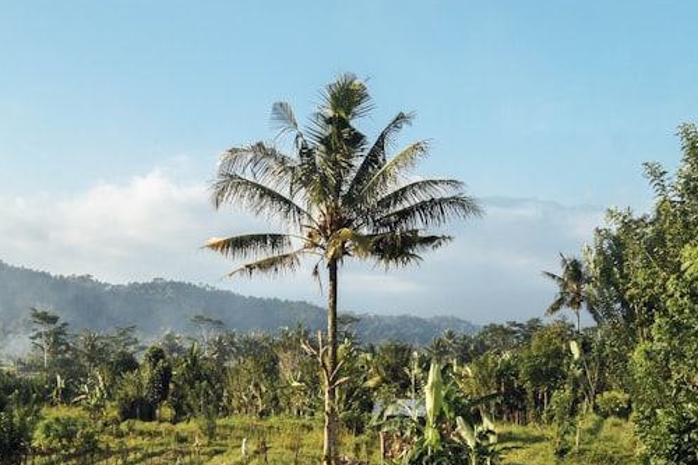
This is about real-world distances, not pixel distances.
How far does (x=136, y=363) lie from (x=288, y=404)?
1333cm

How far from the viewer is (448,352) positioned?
244ft

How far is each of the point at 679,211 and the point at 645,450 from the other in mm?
4447

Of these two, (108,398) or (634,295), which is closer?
(634,295)

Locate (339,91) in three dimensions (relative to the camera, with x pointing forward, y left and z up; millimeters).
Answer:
(17625, 279, 3429)

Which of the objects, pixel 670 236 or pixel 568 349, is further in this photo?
pixel 568 349

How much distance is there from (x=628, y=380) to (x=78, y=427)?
19.3 metres

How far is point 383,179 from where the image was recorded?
17.5 m

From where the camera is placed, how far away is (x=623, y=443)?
21393 mm

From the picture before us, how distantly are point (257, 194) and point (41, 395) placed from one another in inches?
1172

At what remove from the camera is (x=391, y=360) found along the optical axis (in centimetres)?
4116

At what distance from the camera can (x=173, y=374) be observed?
34.8 meters

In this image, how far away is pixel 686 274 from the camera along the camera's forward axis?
11.6 m

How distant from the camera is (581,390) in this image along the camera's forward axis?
2982 centimetres

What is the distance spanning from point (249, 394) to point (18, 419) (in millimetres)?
14052

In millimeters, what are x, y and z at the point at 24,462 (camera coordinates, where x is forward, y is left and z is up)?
(20152, 9948, -7048)

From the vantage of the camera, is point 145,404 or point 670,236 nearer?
point 670,236

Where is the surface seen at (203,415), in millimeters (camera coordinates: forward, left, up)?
(30678, 6646, -8310)

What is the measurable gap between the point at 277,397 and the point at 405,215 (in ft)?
65.3

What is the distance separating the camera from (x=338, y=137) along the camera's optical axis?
17.4m

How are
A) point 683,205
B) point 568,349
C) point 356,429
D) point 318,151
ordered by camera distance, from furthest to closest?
point 568,349
point 356,429
point 318,151
point 683,205

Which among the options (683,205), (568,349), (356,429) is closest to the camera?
(683,205)

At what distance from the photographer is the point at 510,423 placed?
3241 cm
